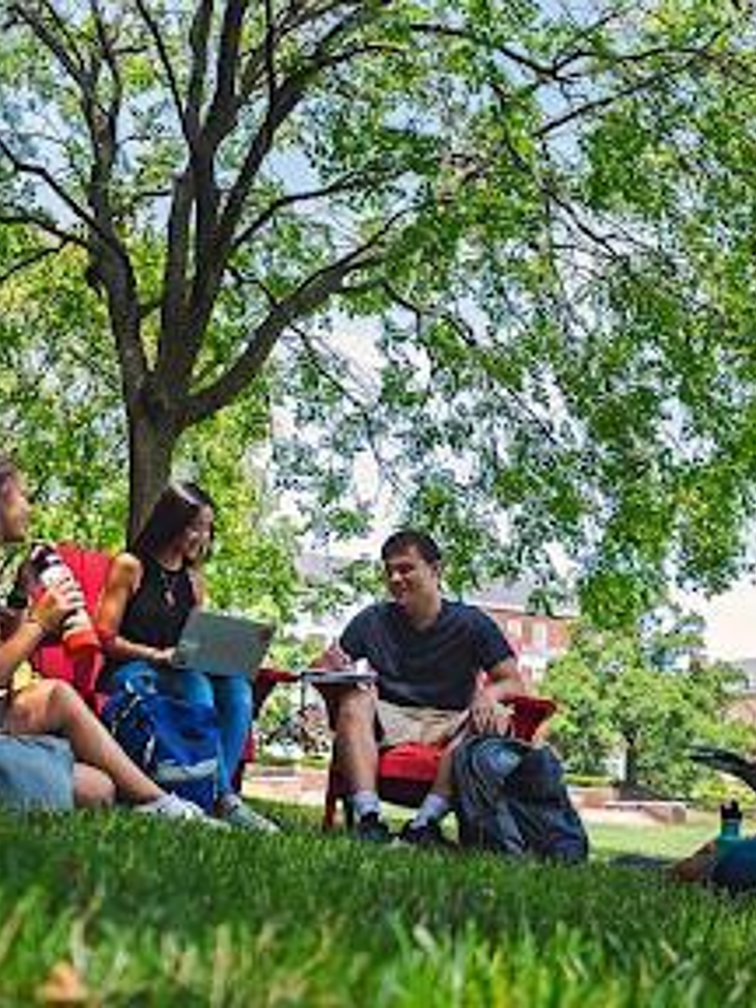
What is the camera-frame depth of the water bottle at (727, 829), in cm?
520.1
